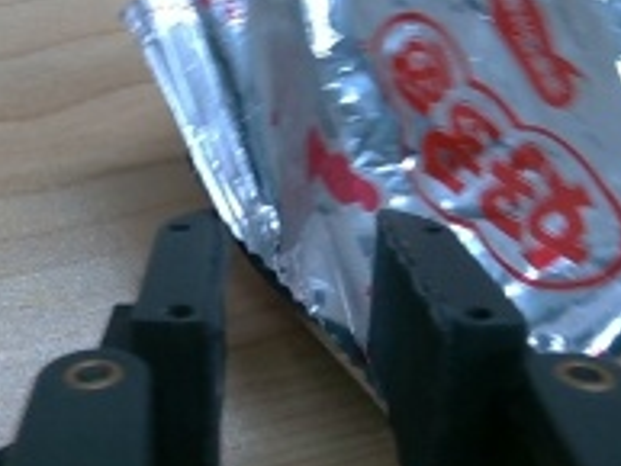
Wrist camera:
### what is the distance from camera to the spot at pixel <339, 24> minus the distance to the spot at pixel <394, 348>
3 cm

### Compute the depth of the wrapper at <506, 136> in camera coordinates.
13 cm

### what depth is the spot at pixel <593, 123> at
14 cm

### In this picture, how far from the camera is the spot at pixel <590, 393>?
7 cm

